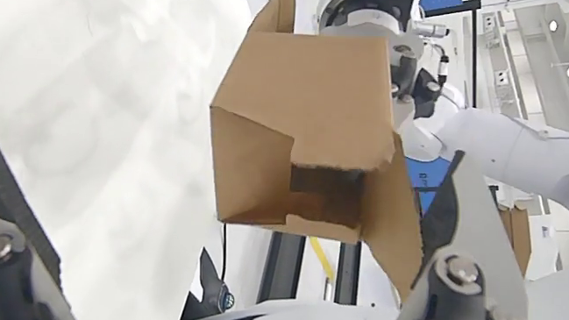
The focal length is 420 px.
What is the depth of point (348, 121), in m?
0.181
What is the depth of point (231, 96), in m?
0.197
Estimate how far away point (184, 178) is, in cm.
49.9
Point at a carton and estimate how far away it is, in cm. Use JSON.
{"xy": [306, 121], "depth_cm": 18.4}
